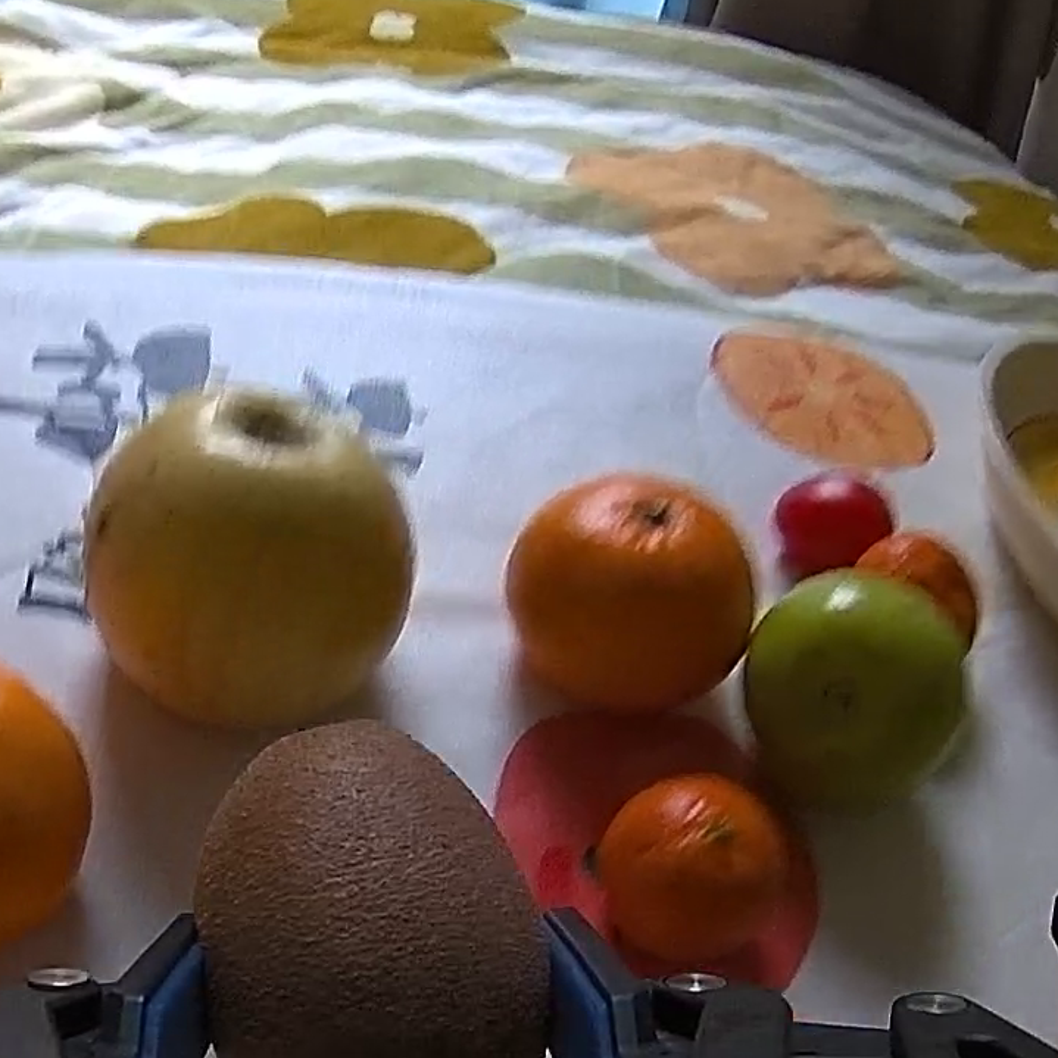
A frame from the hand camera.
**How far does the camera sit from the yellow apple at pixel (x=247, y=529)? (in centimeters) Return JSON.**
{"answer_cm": 21.4}

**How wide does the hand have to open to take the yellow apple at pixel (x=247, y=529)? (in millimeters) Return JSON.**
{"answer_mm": 69}

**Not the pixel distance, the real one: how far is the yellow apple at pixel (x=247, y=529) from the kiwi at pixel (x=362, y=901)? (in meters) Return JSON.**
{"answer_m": 0.108}

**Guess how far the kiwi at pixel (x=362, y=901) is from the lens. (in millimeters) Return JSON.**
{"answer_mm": 126}

